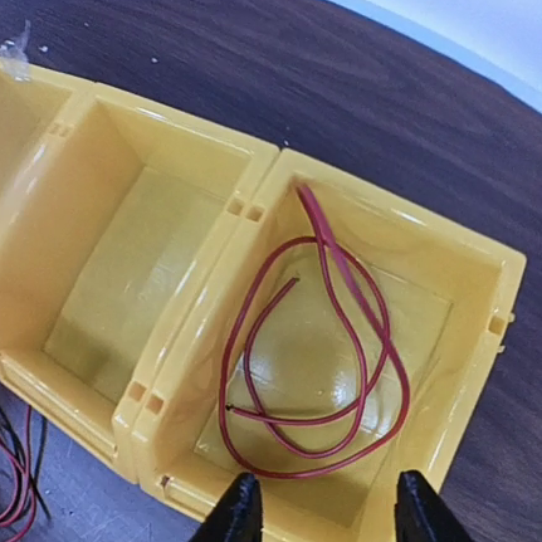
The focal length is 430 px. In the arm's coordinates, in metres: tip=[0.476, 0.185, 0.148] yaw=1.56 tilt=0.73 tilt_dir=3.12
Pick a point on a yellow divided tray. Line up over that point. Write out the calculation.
Yellow divided tray: at (96, 224)
Spot straight below the gripper: (328, 442)
Gap right in the picture ≈ -0.145 m
Gap up in the picture ≈ 0.128 m
Picture right, in the arm's axes = (cos(yaw), sin(yaw)) = (cos(1.56), sin(1.56)) = (0.011, 1.000)
Picture up, in the arm's axes = (-sin(yaw), cos(yaw)) = (-1.000, 0.011)
Move = gap right × picture right + gap up × picture up = -0.145 × (0.011, 1.000) + 0.128 × (-1.000, 0.011) = (-0.130, -0.144) m
Target = tip + move = (0.476, 0.185) + (-0.130, -0.144) = (0.346, 0.041) m
Distance to move = √((-0.130)² + (-0.144)²) = 0.194 m
Lined up already (within 0.02 m)? 0.194 ≥ 0.02, so no
